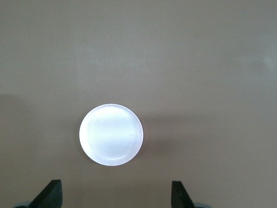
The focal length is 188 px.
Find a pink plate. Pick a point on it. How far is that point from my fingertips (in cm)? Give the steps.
Where the fingertips would meet: pixel (118, 185), depth: about 16.4 cm
Pink plate: pixel (111, 135), depth: about 56.1 cm
Forward = object depth - fingertip depth = 56.1 - 16.4 = 39.7 cm
Right of the fingertips: about -4.9 cm
Down from the fingertips: about -0.7 cm
Total distance = sqrt(forward^2 + right^2 + down^2) = sqrt(39.7^2 + (-4.9)^2 + (-0.7)^2) = 40.0 cm
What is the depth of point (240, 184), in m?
0.601
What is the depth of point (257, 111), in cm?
56.6
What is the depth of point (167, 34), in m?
0.524
